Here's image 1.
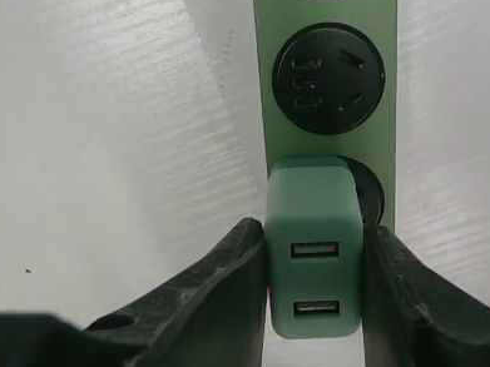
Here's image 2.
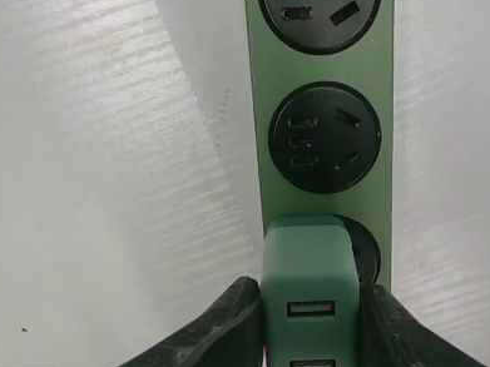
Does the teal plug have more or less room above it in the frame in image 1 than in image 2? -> Less
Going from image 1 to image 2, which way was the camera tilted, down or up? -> Up
